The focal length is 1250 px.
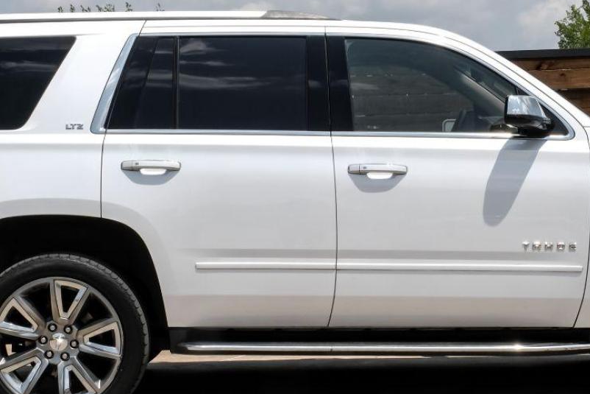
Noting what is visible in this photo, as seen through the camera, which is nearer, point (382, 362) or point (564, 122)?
point (564, 122)

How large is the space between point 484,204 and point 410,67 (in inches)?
31.8

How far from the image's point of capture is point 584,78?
390 inches

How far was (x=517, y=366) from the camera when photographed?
780 centimetres

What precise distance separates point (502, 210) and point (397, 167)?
552mm

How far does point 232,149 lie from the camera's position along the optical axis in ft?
20.0

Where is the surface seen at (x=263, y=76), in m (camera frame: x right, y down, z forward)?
(-0.15, -0.60, 6.26)

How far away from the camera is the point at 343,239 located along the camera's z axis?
605 centimetres

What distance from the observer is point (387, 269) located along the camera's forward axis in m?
6.04

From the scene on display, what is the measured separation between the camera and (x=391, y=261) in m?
6.04

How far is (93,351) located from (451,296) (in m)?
1.75

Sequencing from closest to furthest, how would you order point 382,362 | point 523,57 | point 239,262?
point 239,262 < point 382,362 < point 523,57

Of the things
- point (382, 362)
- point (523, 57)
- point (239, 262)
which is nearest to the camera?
point (239, 262)

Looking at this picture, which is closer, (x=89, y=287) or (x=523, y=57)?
(x=89, y=287)

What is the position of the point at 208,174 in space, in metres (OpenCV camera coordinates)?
(-0.41, -0.11, 6.05)

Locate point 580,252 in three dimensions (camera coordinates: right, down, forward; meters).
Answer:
(1.39, 0.27, 6.05)

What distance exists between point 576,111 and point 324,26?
1336 millimetres

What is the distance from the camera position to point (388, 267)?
604cm

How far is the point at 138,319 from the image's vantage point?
6.06 meters

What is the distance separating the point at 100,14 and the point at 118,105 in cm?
55

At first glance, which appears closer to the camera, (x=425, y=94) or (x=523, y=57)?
(x=425, y=94)

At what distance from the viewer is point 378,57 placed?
6292 mm

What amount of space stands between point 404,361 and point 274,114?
2.61 meters
